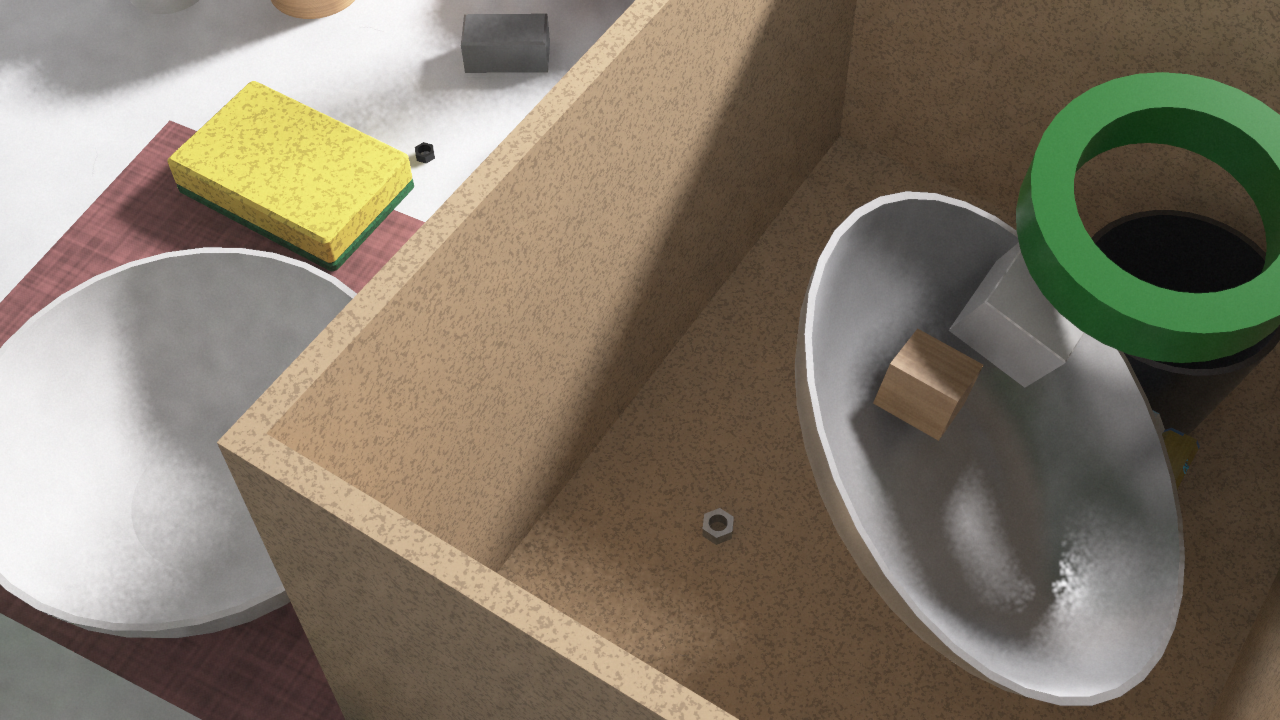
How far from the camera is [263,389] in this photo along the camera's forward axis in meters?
0.711

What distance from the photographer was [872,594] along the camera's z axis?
0.654 m

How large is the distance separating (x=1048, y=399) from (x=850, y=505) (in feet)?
0.548

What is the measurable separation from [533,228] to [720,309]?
21.7 centimetres

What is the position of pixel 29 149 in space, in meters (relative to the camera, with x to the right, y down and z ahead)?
(-0.323, -0.111, 0.815)

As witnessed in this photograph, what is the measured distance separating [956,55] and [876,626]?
26.8 cm

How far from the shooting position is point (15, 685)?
0.641 m

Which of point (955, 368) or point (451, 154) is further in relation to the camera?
point (451, 154)

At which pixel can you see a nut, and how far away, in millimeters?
(422, 149), 807 millimeters

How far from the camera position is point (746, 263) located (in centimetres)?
75.7

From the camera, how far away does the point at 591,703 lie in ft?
1.385

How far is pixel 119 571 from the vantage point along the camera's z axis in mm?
661

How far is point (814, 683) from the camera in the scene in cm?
63.1

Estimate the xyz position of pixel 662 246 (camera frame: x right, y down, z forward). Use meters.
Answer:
(0.010, -0.048, 0.656)

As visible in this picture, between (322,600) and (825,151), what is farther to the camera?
(825,151)

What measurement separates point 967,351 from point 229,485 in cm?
32.9

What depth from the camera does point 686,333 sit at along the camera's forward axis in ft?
2.407

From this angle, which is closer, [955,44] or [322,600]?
[322,600]
